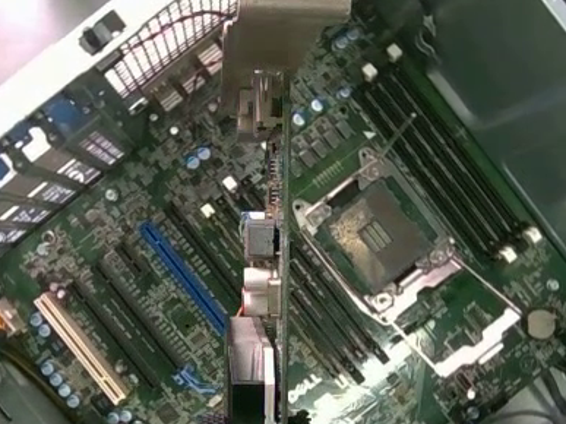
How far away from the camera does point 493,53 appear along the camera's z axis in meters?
0.32

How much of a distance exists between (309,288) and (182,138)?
0.13 meters

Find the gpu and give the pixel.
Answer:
(259,337)

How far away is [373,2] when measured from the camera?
387mm

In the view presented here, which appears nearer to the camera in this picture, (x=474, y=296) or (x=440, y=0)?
(x=440, y=0)

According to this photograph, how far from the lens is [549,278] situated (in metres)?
0.40

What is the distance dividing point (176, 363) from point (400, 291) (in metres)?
0.15

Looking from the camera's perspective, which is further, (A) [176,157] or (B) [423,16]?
(A) [176,157]

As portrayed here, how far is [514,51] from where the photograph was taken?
0.974ft

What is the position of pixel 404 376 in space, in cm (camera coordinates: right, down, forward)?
(8.1, 11.0, 38.6)

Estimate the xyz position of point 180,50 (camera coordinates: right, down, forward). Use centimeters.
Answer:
(-6.0, -9.4, 34.0)

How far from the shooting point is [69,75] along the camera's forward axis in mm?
228

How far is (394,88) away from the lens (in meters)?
0.39

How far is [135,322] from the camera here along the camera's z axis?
0.37 m

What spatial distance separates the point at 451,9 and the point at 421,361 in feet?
0.71

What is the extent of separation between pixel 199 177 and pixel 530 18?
0.679 ft

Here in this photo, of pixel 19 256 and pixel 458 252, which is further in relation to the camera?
pixel 458 252

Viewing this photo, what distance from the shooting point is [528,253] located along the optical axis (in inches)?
15.64
